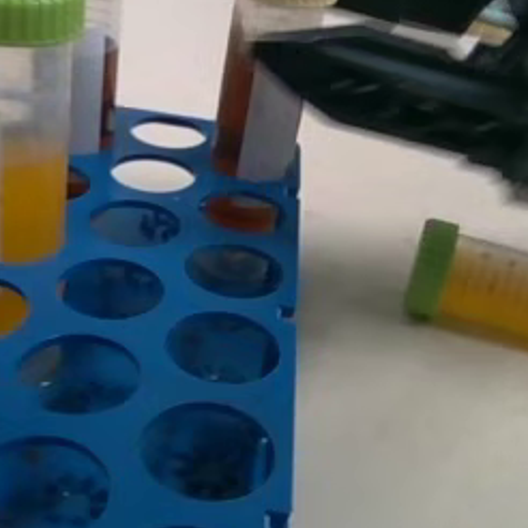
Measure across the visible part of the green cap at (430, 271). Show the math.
Physical size ≈ 3.4 cm
Edges: (418, 315), (444, 222)
Size in the image = √((444 - 418)² + (315 - 222)²) = 97 px
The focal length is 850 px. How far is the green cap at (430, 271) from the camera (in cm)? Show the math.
Depth = focal length · physical size / size in the image = 850 · 3.4 / 97 = 29.8 cm
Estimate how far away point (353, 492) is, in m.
0.222
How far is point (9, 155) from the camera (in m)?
0.223
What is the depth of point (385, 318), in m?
0.295
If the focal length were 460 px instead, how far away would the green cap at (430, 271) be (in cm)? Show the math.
Depth = focal length · physical size / size in the image = 460 · 3.4 / 97 = 16.1 cm
